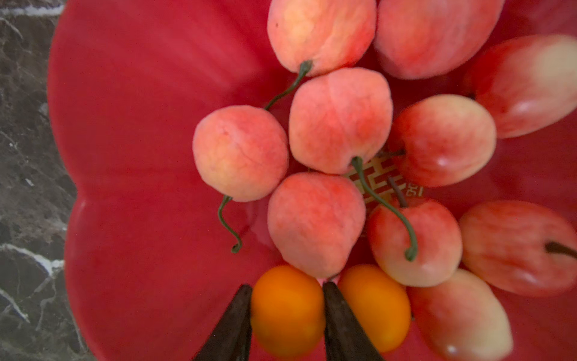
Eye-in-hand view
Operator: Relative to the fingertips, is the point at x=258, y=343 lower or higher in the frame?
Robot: In the frame, the point at x=258, y=343 appears lower than the fingertips.
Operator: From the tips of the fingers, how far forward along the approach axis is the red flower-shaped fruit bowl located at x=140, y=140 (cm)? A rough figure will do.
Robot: Around 2 cm to go.
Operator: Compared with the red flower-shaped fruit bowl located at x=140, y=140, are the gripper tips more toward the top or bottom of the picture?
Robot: The gripper tips are closer to the bottom edge than the red flower-shaped fruit bowl located at x=140, y=140.
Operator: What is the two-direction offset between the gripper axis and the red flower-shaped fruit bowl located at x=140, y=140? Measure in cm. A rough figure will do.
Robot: Shift 7 cm to the left and 6 cm up.
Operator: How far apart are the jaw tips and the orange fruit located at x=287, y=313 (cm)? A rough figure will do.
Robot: That's about 2 cm.
